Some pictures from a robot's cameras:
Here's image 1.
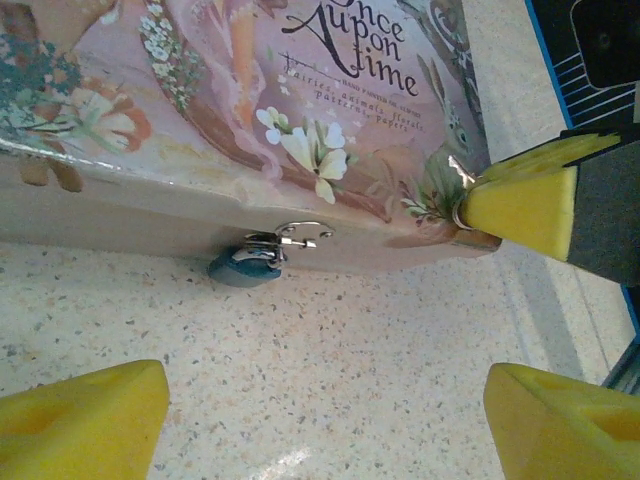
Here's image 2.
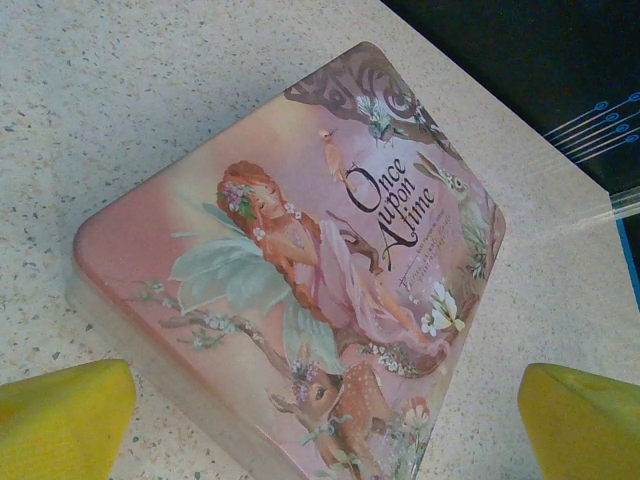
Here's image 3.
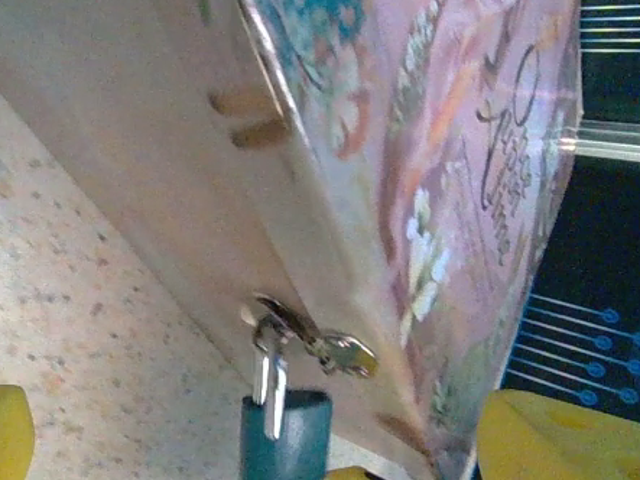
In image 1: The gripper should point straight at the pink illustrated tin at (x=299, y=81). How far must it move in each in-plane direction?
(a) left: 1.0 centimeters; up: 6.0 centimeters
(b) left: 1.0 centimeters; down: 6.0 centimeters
a
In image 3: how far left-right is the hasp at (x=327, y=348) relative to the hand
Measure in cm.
Right: 1.7 centimeters.
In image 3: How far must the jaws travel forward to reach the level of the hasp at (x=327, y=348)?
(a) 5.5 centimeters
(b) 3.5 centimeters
b
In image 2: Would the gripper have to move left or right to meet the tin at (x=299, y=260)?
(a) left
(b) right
a
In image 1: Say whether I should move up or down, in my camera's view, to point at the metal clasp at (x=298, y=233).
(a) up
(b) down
a
